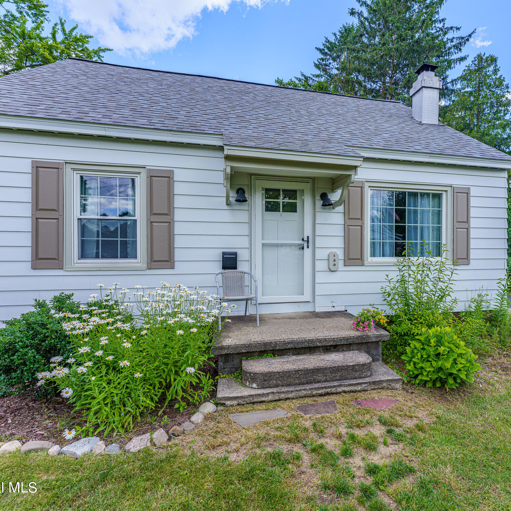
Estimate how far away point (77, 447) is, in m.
2.135
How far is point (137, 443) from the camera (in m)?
2.197
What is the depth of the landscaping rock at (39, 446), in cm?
215.0
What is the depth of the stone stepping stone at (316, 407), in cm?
272.7
